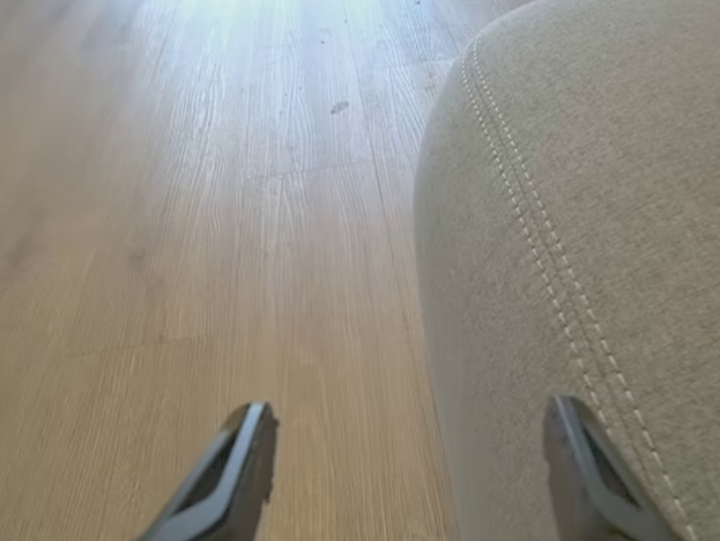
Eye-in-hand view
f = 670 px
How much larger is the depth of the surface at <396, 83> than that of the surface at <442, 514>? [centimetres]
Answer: 58.8 cm
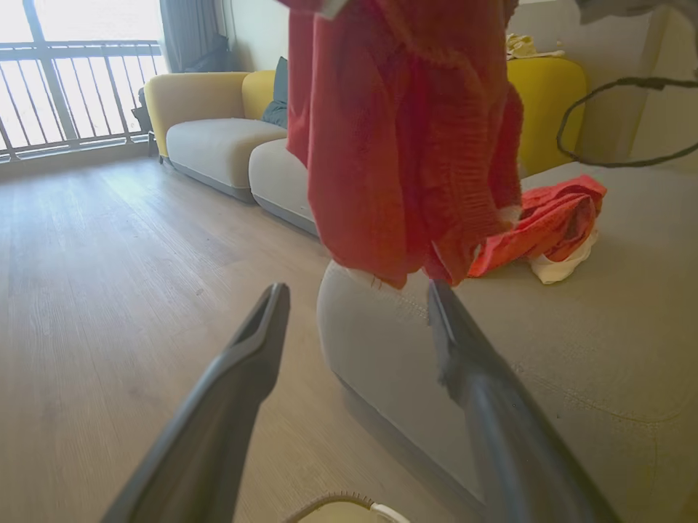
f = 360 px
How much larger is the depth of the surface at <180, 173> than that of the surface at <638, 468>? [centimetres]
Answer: 225.8 cm
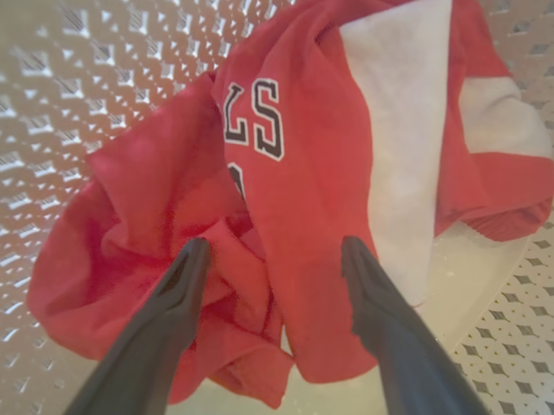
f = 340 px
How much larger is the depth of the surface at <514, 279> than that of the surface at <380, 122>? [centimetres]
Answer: 6.1 cm
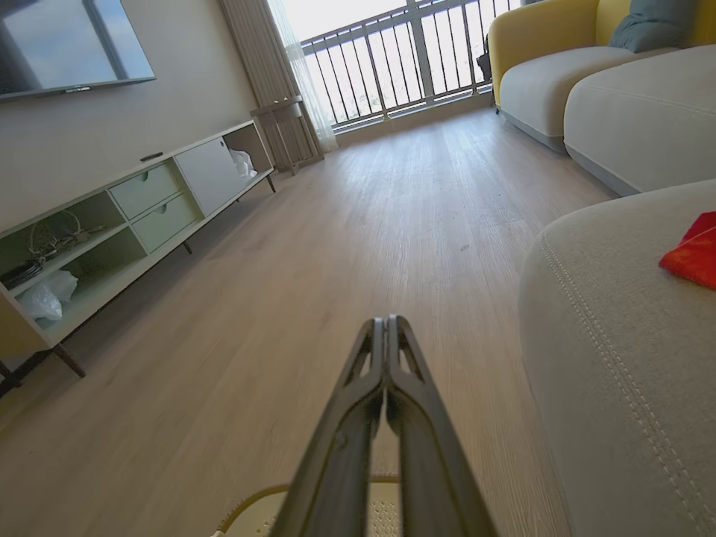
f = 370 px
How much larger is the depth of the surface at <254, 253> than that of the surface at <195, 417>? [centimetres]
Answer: 86.1 cm
